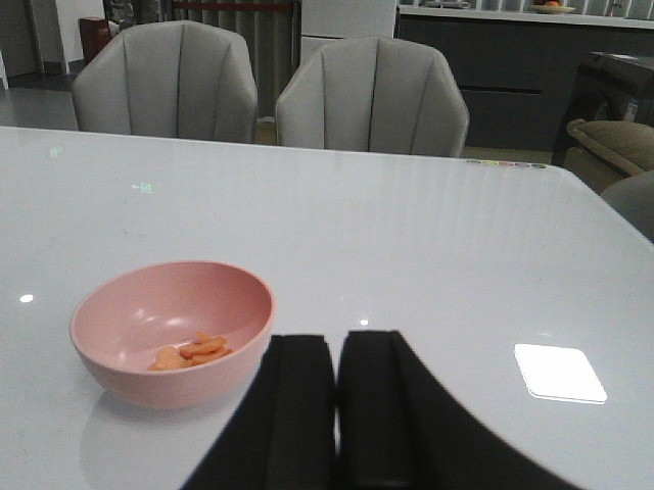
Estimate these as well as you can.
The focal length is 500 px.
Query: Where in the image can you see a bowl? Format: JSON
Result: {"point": [154, 383]}
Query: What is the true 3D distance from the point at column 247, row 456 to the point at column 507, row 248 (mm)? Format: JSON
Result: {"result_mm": 556}
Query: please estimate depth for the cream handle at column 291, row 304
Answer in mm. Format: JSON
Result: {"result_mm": null}
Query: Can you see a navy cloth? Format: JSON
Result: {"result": false}
